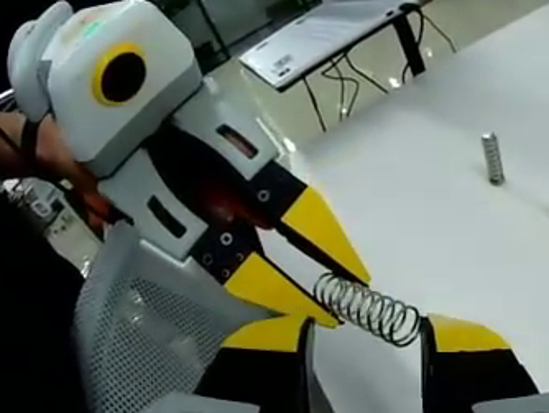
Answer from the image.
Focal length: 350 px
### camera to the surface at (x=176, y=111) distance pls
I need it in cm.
About 17.0 cm.

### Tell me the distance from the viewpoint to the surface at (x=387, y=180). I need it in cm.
About 38.8 cm.

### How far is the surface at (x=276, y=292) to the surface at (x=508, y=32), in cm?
About 69.0 cm.

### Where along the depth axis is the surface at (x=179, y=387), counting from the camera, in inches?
About 8.7 in.

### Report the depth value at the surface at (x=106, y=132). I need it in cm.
About 14.1 cm.

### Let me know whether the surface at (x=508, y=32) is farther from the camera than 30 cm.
Yep.

